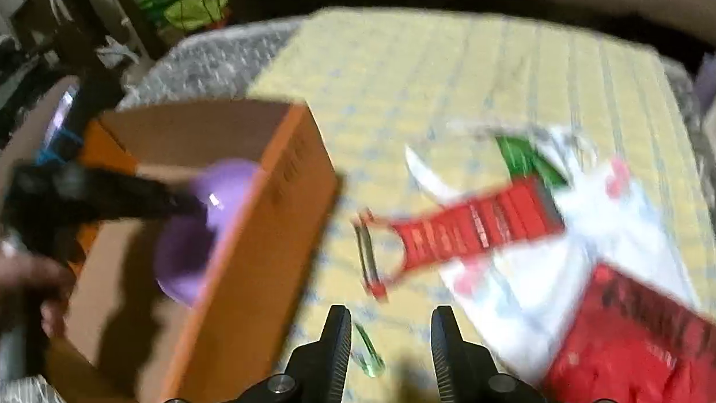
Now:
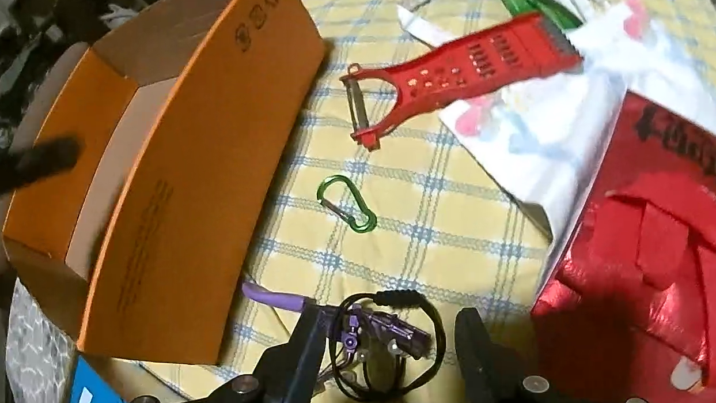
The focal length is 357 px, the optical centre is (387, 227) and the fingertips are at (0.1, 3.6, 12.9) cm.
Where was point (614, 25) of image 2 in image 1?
[598, 187]
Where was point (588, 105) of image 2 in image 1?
[565, 275]
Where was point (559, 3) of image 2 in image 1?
[553, 163]
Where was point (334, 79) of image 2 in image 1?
[344, 218]
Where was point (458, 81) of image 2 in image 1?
[458, 243]
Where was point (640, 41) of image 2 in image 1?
[617, 199]
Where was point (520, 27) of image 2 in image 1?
[516, 192]
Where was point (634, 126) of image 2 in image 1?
[600, 298]
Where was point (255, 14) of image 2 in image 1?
[286, 168]
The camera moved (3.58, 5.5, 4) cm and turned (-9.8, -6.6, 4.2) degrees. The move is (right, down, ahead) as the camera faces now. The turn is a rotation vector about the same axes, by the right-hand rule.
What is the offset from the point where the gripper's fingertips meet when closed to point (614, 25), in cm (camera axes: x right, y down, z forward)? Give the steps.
Same point in image 1: (598, 187)
Lens distortion: too large to triangulate
Estimated depth ≈ 18.2 cm
Right of the camera ≈ 15.9 cm
Down from the camera ≈ -14.2 cm
From the fingertips = (right, down, depth) - fingertips = (15.9, -14.2, 18.2) - (0.1, 3.6, 12.9) = (15.8, -17.8, 5.3) cm
Is that point where the fingertips would close? no
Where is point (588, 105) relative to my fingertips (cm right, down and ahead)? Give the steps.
Same point in image 1: (565, 275)
Lens distortion: too large to triangulate
Estimated depth ≈ 17.2 cm
Right of the camera ≈ 11.5 cm
Down from the camera ≈ -7.0 cm
From the fingertips = (right, down, depth) - fingertips = (11.5, -7.0, 17.2) - (0.1, 3.6, 12.9) = (11.4, -10.6, 4.3) cm
Is that point where the fingertips would close? no
